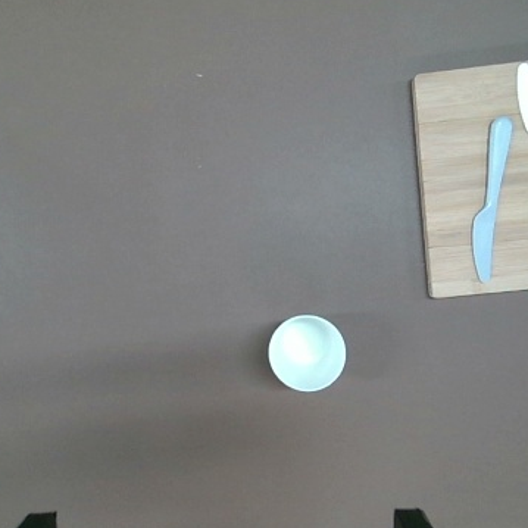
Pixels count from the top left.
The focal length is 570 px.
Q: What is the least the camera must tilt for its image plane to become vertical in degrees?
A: 87
